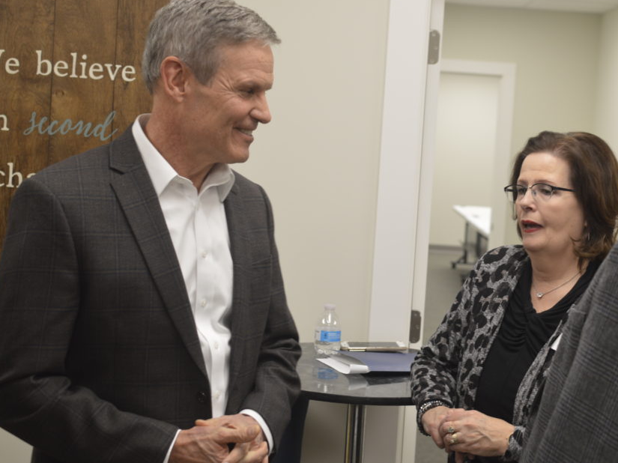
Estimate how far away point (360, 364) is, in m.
2.44
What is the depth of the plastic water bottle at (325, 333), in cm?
266.0
